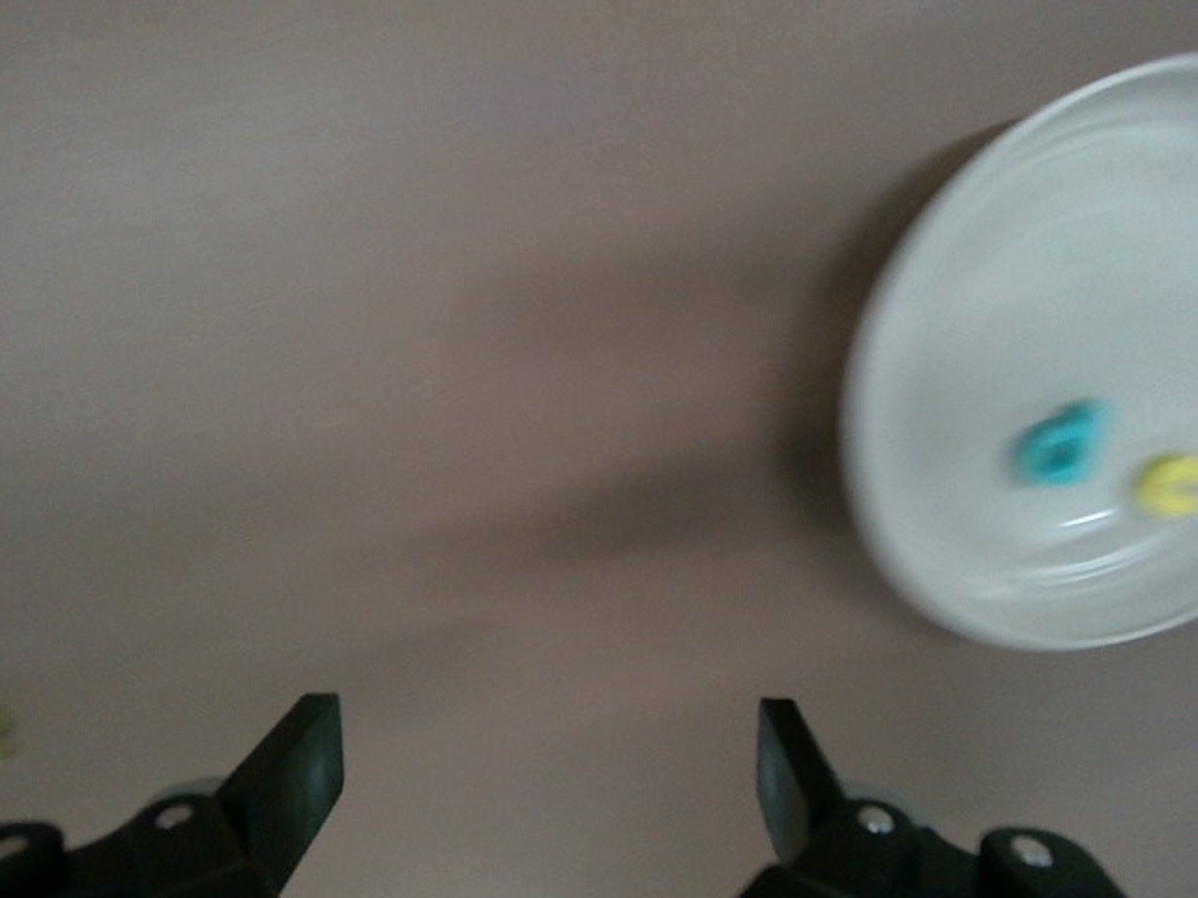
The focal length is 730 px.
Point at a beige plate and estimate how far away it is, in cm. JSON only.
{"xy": [993, 318], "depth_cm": 24.5}
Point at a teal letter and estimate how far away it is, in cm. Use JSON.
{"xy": [1062, 448], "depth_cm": 26.2}
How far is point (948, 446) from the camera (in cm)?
25.8
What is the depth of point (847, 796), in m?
0.12
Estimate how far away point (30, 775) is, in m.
0.28
